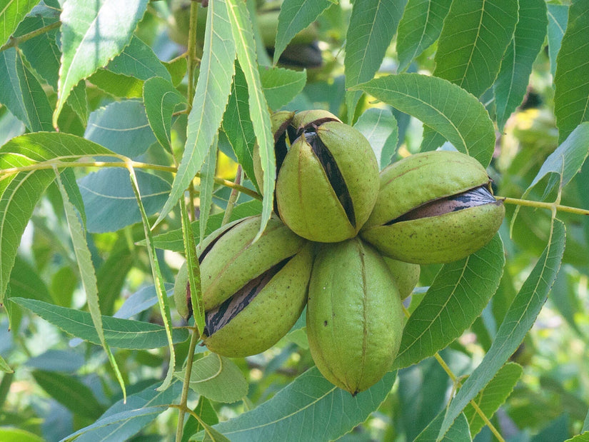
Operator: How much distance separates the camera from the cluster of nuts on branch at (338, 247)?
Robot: 32.6 centimetres
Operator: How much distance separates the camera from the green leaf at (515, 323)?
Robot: 32.9 centimetres
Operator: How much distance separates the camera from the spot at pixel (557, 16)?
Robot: 42.0 centimetres
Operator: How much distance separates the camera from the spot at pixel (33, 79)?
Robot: 36.7 centimetres
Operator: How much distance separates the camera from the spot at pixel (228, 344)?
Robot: 31.6 centimetres
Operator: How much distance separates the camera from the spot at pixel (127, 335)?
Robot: 33.8 centimetres
